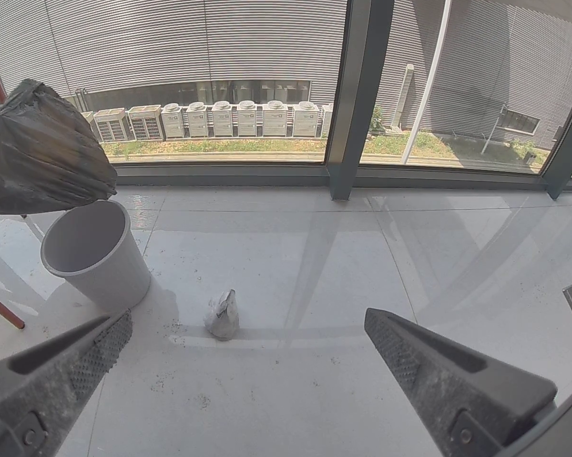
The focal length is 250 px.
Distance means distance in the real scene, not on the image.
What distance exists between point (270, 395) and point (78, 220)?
62.4 centimetres

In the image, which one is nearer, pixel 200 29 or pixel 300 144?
pixel 200 29

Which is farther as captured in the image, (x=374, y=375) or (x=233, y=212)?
(x=233, y=212)

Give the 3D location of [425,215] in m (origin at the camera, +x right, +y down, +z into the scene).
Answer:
(0.551, -0.039, 0.923)

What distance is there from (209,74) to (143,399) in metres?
0.935

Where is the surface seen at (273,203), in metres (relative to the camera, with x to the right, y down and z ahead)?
(-0.043, -0.092, 0.899)

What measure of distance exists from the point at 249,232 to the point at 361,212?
41.3 centimetres

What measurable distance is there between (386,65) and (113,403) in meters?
1.230

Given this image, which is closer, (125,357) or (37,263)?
(125,357)

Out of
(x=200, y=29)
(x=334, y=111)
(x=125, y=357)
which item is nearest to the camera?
(x=125, y=357)

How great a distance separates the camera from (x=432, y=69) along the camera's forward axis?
0.721 metres

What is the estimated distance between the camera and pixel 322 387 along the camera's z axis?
522mm

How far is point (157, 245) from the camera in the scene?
0.723 metres

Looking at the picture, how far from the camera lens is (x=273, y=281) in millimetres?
692

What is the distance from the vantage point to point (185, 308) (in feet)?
1.990

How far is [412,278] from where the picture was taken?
2.401 ft

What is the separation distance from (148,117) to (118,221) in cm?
47.1

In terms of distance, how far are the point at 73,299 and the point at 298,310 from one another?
64.2 cm

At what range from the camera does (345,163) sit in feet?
2.692

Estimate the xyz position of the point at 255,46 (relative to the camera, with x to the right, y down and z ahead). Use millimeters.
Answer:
(-79, -563, 640)

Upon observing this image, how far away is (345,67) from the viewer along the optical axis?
2.253ft

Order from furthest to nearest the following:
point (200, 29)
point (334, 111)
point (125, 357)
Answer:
point (334, 111) → point (200, 29) → point (125, 357)

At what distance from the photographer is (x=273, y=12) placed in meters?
0.566
